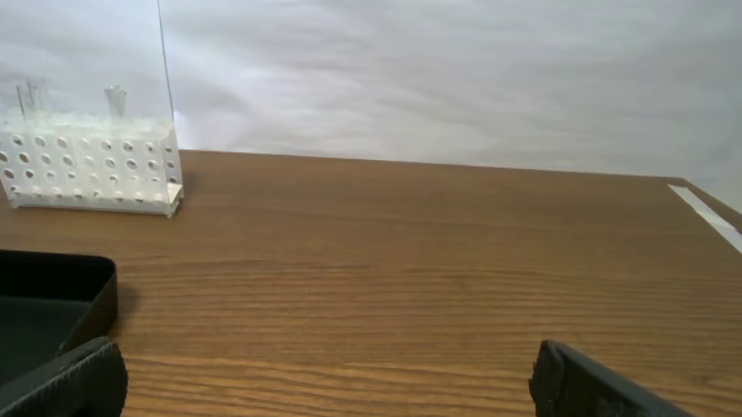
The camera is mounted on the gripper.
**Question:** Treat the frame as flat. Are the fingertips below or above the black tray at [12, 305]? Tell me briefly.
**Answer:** In the frame, the fingertips are below the black tray at [12, 305].

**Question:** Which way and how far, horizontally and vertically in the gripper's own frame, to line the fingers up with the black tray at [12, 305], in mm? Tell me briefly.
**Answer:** Shift 257 mm left and 134 mm down.

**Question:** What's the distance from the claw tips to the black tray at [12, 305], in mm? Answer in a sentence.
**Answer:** Measured from the fingertips, the black tray is 347 mm away.

